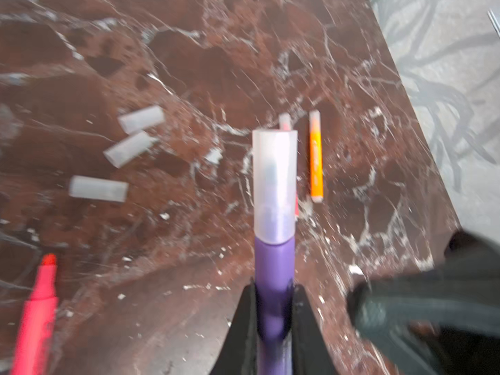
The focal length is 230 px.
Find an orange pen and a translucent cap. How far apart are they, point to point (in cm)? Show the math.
Orange pen: at (315, 116), depth ≈ 36.1 cm
Translucent cap: at (275, 143), depth ≈ 7.5 cm
Gap across the image ≈ 8.9 cm
Depth gap = 36.1 − 7.5 = 28.6 cm
Straight-line distance = √(gap across the image² + depth gap²) = √(8.9² + 28.6²) = 30.0 cm
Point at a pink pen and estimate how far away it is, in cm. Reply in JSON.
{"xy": [32, 349], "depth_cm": 14.6}
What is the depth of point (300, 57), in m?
0.405
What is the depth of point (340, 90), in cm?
44.4
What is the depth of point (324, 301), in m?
0.286
